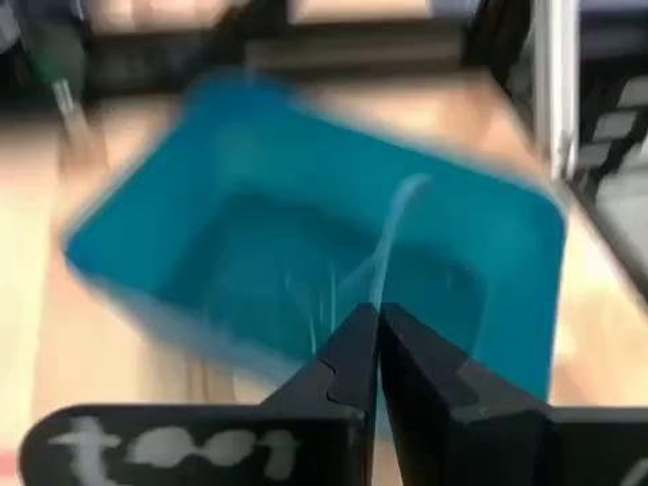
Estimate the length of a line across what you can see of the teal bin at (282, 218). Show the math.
Real span ~ 18.1 cm
Opposite edges: (127, 177), (552, 338)
Span in pixels = sqrt((552 - 127)**2 + (338 - 177)**2) = 454 px
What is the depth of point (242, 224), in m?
0.251
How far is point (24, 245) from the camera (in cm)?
23.2
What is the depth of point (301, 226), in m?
0.255
